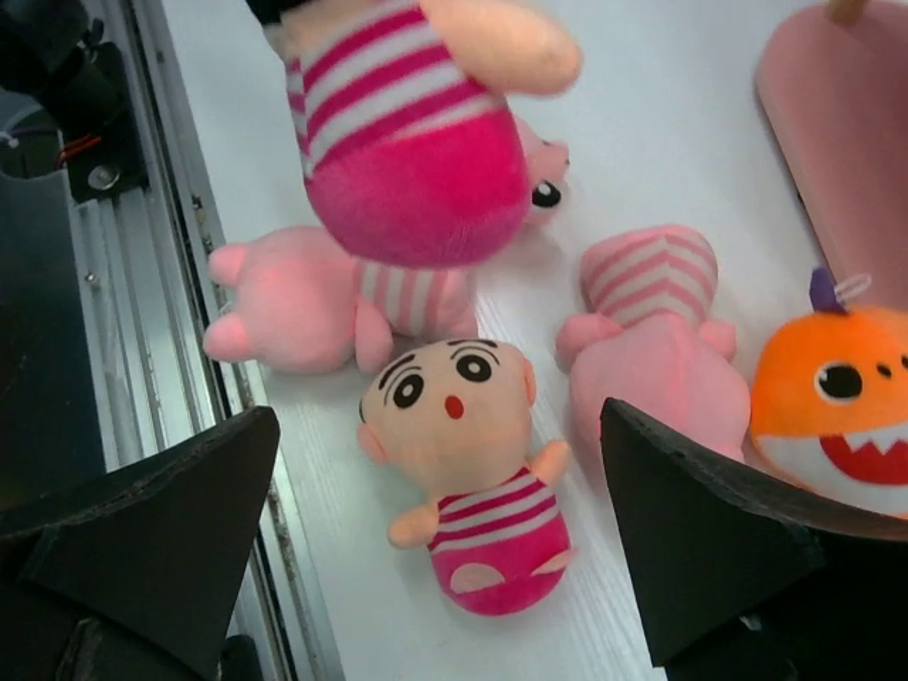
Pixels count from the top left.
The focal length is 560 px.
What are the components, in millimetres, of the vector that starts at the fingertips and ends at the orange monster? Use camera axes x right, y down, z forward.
(216, 3, 164)
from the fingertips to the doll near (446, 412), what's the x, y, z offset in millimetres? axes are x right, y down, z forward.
(-1, 19, 171)
